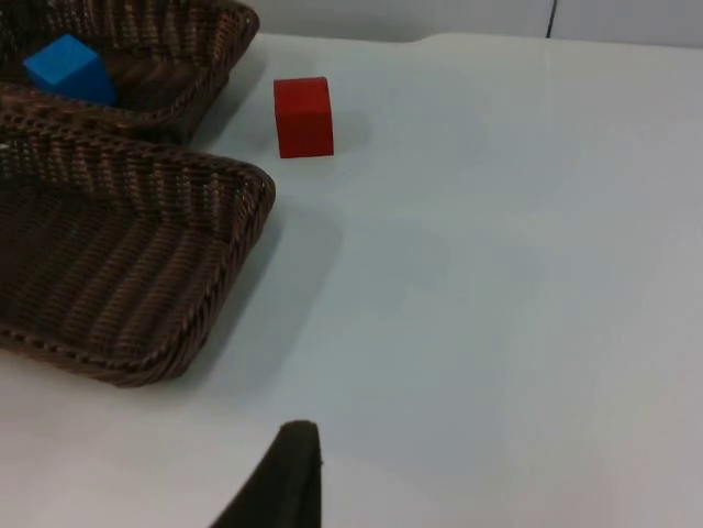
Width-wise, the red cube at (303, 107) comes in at 4.7 centimetres.
